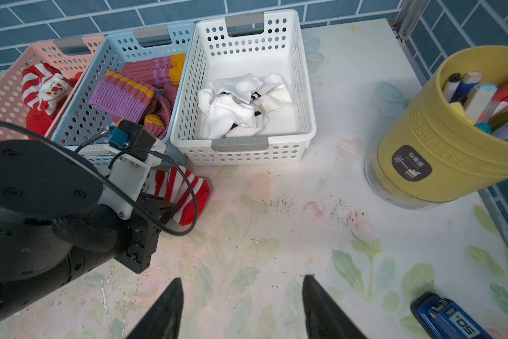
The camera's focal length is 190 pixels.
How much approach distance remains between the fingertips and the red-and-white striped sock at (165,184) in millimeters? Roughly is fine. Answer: Around 193 millimetres to go.
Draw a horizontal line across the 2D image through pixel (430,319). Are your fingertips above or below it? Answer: In the 2D image, the fingertips are above pixel (430,319).
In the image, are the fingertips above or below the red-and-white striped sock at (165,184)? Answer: In the image, the fingertips are below the red-and-white striped sock at (165,184).
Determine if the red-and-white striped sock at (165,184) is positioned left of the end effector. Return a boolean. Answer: True
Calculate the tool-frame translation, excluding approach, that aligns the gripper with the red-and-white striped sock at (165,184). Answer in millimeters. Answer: It's 112 millimetres to the left and 56 millimetres down in the gripper's frame.
